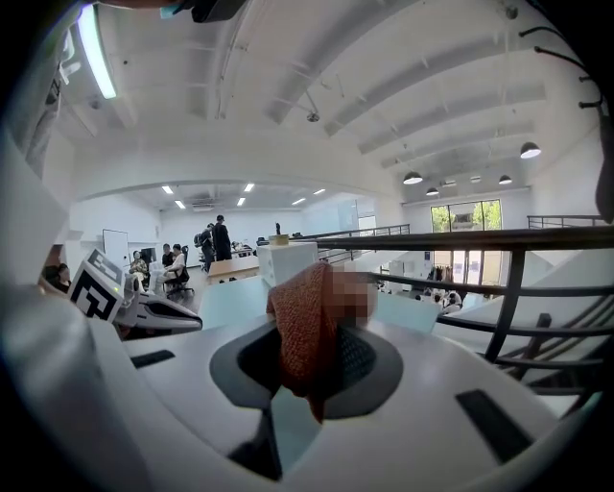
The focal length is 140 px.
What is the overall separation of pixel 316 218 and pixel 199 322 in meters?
6.238

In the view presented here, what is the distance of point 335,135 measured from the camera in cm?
362.0

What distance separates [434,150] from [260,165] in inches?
208.72

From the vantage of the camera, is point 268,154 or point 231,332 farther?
point 268,154

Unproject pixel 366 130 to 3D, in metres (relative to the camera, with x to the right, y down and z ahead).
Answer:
(1.598, -3.180, 3.422)

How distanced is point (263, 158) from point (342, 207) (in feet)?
13.248

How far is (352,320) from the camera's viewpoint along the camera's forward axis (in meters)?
0.083

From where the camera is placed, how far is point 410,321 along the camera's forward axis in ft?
1.334

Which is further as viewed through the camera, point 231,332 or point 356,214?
point 356,214

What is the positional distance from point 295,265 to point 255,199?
228.56 inches

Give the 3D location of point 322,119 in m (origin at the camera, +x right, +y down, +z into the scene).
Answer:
(0.319, -3.091, 3.059)

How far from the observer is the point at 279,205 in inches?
238.86

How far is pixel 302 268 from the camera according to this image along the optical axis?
852 mm

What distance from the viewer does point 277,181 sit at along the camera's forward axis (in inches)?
116.15

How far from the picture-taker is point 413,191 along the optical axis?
5.500m

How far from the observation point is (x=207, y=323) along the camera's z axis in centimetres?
49.1

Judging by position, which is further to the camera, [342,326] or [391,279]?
[391,279]

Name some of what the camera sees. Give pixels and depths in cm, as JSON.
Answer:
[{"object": "cloth", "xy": [302, 328], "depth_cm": 7.5}]
